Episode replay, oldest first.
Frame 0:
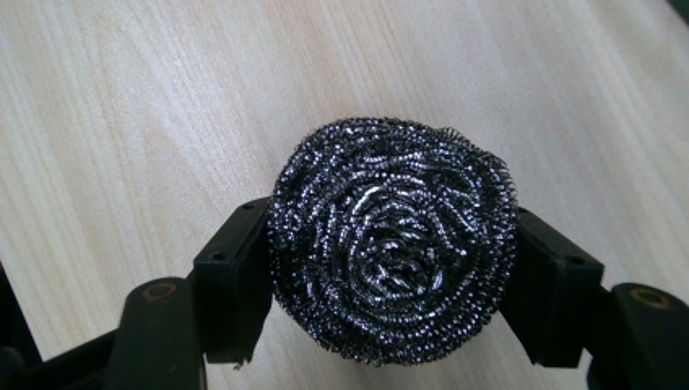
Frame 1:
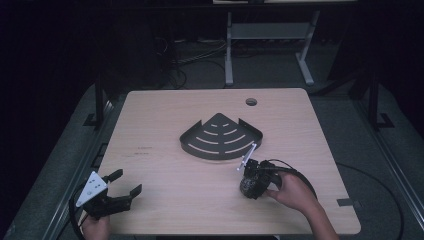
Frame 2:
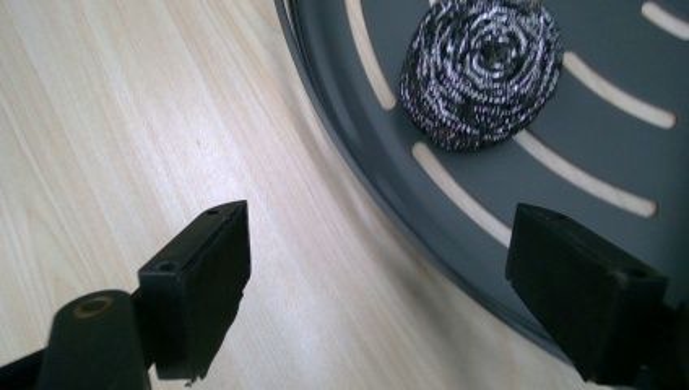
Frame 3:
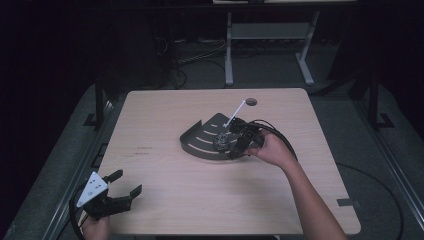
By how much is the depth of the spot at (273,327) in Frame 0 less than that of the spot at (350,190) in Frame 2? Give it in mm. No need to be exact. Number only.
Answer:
48
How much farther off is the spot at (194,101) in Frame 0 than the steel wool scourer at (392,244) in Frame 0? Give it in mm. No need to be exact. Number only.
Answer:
54
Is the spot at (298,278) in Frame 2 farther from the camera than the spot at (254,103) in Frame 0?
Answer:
yes
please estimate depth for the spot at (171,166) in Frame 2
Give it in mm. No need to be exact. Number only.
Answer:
183
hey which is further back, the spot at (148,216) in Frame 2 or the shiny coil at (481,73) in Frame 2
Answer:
spot at (148,216) in Frame 2
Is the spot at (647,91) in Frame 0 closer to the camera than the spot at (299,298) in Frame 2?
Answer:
yes
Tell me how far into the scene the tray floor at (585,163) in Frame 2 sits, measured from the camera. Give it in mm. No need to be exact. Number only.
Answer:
159
